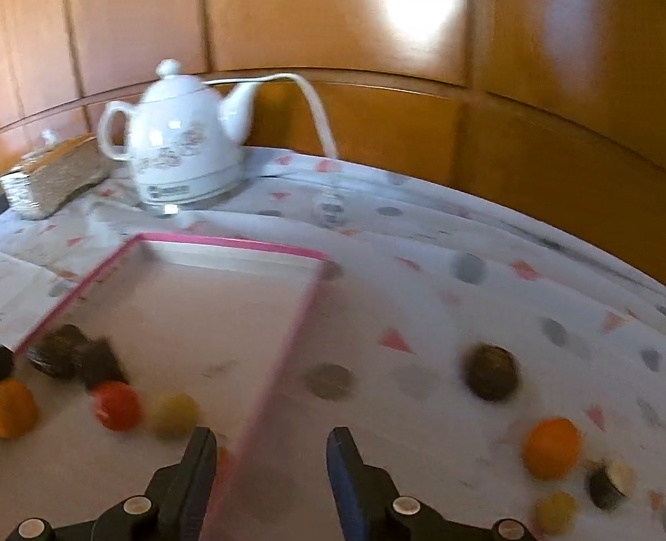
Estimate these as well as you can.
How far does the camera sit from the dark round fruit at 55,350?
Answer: 7.3 inches
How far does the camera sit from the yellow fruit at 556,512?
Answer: 5.4 inches
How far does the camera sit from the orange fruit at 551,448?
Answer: 6.4 inches
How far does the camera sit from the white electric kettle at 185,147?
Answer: 15.1 inches
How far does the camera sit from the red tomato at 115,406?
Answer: 6.4 inches
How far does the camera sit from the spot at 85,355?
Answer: 6.9 inches
